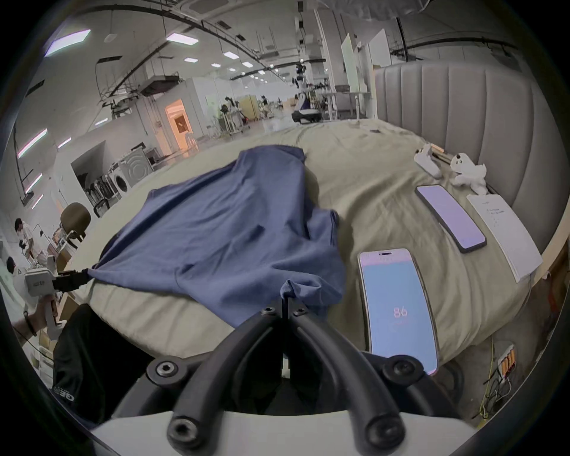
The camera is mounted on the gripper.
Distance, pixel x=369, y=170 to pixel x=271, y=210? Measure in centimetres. The distance is about 25.0 cm.
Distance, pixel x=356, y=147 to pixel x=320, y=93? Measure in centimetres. The distance is about 408.2 cm.
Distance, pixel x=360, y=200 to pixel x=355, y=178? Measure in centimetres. The distance is about 8.2 cm.
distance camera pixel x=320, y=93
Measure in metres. Maybe 3.166 m.
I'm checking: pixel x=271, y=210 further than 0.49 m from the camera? No
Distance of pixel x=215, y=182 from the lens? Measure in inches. I'd estimate 18.3 in.
